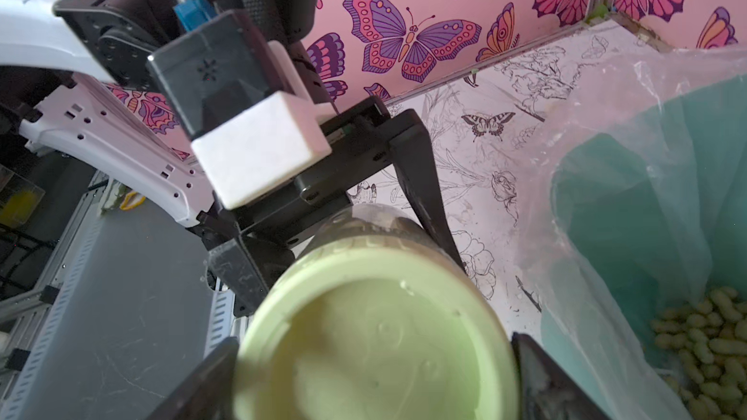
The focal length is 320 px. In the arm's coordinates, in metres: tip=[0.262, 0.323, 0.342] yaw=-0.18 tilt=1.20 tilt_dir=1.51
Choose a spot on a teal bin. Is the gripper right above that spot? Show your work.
Teal bin: at (668, 214)
Going straight down, the gripper lands at: (376, 356)
Offset right in the image ≈ 0.172 m
Offset up in the image ≈ 0.105 m
Image right, in the arm's axes = (cos(yaw), sin(yaw)) = (cos(-0.18), sin(-0.18)) = (0.984, -0.179)
Image up, in the arm's axes = (-sin(yaw), cos(yaw)) = (0.179, 0.984)
Move = offset right * image right + offset up * image up = 0.172 * (0.984, -0.179) + 0.105 * (0.179, 0.984) = (0.188, 0.073) m
Goal = tip + move = (0.262, 0.323) + (0.188, 0.073) = (0.450, 0.396) m
Length of the move = sqrt(0.188^2 + 0.073^2) = 0.202 m
Lined up (within 0.02 m)? 0.202 >= 0.02, so no
